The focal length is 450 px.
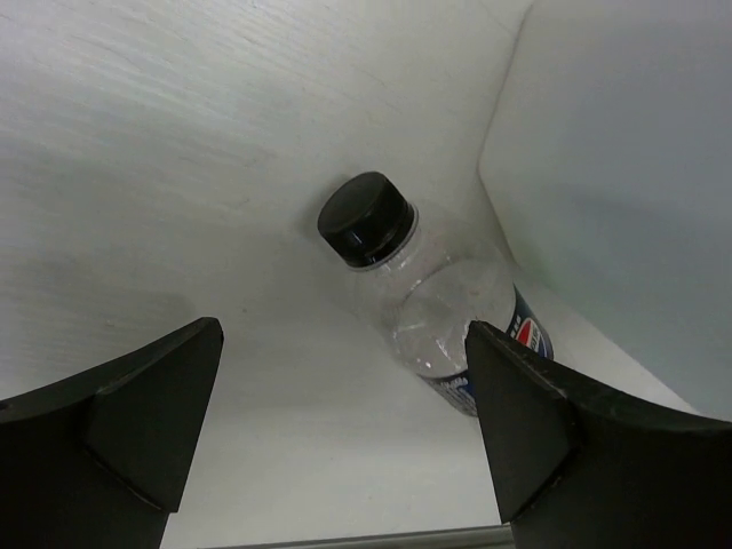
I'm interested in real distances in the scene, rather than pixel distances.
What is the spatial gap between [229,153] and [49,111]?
0.052 meters

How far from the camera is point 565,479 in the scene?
0.253 feet

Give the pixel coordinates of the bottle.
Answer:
[440, 303]

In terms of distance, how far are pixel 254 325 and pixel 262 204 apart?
53 millimetres

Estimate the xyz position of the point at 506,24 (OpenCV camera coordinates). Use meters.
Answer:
(0.057, -0.097, 0.169)

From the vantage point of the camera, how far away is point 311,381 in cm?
21.5

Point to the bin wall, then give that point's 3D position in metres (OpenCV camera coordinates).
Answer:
[618,172], at (0.075, -0.031, 0.127)

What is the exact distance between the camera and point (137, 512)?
97 mm

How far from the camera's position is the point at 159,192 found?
0.150 metres

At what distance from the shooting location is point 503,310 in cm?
16.5

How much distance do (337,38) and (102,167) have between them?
0.286 feet

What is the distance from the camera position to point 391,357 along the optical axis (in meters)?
0.227

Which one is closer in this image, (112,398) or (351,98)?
(112,398)

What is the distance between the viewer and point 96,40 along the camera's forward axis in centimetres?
12.5

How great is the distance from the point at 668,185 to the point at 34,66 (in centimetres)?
17.3

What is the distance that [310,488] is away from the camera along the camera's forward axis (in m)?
0.252

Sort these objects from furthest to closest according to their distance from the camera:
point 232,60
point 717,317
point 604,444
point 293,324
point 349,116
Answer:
point 293,324, point 349,116, point 232,60, point 717,317, point 604,444

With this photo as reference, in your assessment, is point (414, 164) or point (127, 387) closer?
point (127, 387)

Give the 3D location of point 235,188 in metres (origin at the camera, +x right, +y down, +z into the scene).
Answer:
(-0.043, -0.032, 0.159)
